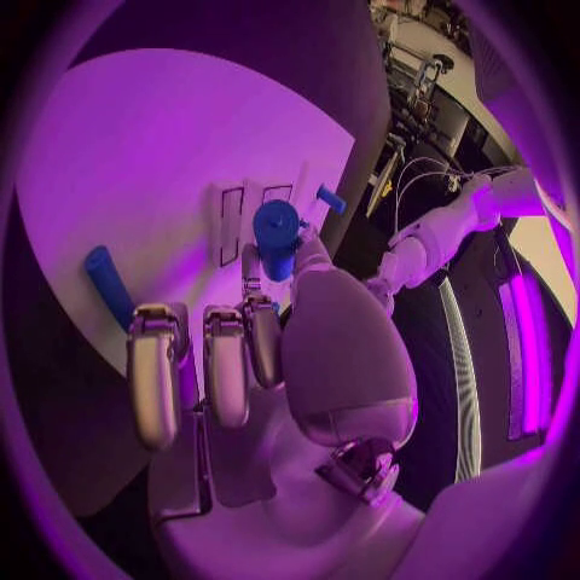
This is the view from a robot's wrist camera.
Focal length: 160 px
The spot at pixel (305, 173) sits 18.0 centimeters from the camera.
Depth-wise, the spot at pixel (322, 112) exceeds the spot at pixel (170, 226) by 5.2 centimeters.
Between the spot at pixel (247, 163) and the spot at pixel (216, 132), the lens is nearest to the spot at pixel (216, 132).
